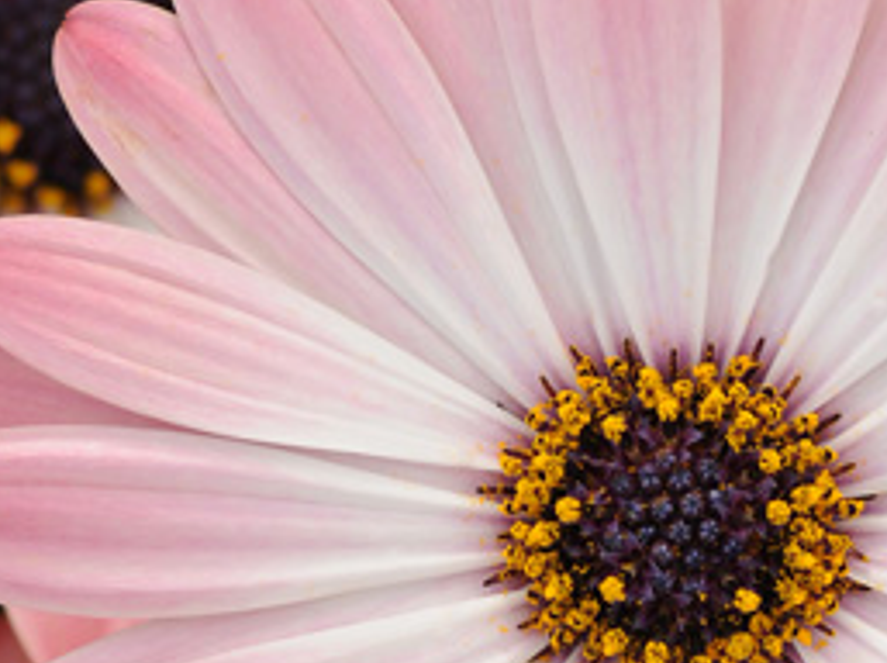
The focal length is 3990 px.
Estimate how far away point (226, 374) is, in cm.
14.9
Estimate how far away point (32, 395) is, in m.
0.150
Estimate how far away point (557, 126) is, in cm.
15.3
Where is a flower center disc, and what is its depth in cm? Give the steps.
Position in the image: (674, 523)
Edges: (509, 447), (840, 599)
Apparent size = sqrt((840 - 509)^2 + (599 - 447)^2) = 364 px
True size ≈ 1.4 cm
Distance from the camera = focal length * true size / apparent size = 3990 * 1.4 / 364 = 15.3 cm
